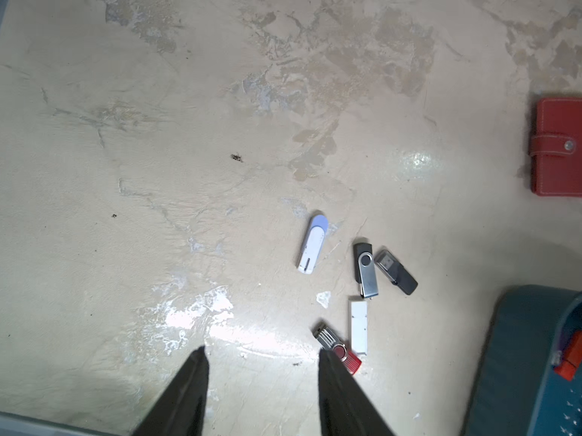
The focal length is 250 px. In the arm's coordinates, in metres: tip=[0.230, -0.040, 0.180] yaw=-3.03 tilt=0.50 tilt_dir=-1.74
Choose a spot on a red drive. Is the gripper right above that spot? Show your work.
Red drive: at (331, 340)
Spot straight below the gripper: (246, 274)
Offset right in the image ≈ 0.089 m
Offset up in the image ≈ -0.066 m
Image right, in the arm's axes = (cos(yaw), sin(yaw)) = (cos(-3.03), sin(-3.03)) = (-0.994, -0.111)
Image up, in the arm's axes = (-sin(yaw), cos(yaw)) = (0.111, -0.994)
Move = offset right × image right + offset up × image up = 0.089 × (-0.994, -0.111) + (-0.066) × (0.111, -0.994) = (-0.096, 0.056) m
New position = tip + move = (0.230, -0.040) + (-0.096, 0.056) = (0.134, 0.016) m
Length of the move = √((-0.096)² + 0.056²) = 0.111 m
Lined up (within 0.02 m)? 0.111 ≥ 0.02, so no
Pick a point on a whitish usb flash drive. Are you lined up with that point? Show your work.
Whitish usb flash drive: at (318, 223)
Spot straight below the gripper: (246, 274)
Offset right in the image ≈ 0.076 m
Offset up in the image ≈ 0.049 m
Image right, in the arm's axes = (cos(yaw), sin(yaw)) = (cos(-3.03), sin(-3.03)) = (-0.994, -0.111)
Image up, in the arm's axes = (-sin(yaw), cos(yaw)) = (0.111, -0.994)
Move = offset right × image right + offset up × image up = 0.076 × (-0.994, -0.111) + 0.049 × (0.111, -0.994) = (-0.070, -0.057) m
New position = tip + move = (0.230, -0.040) + (-0.070, -0.057) = (0.160, -0.097) m
Length of the move = √((-0.070)² + (-0.057)²) = 0.090 m
Lined up (within 0.02 m)? 0.090 ≥ 0.02, so no
